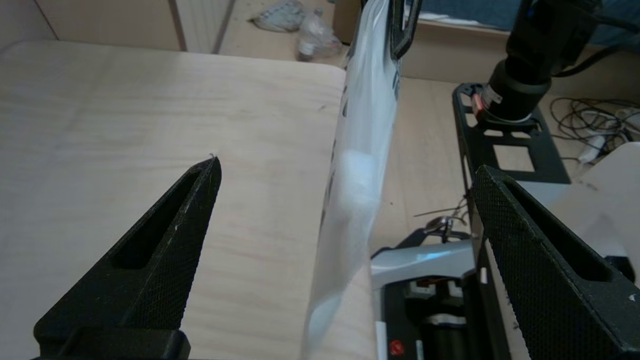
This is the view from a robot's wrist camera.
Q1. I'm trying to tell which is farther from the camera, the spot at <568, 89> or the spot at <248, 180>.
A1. The spot at <568, 89>.

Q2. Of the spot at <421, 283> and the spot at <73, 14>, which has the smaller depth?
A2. The spot at <73, 14>.

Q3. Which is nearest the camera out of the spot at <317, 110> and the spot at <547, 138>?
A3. The spot at <317, 110>.

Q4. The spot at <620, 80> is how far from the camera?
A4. 146.4 centimetres.

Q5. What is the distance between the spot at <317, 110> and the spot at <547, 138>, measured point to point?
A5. 44.2 centimetres.

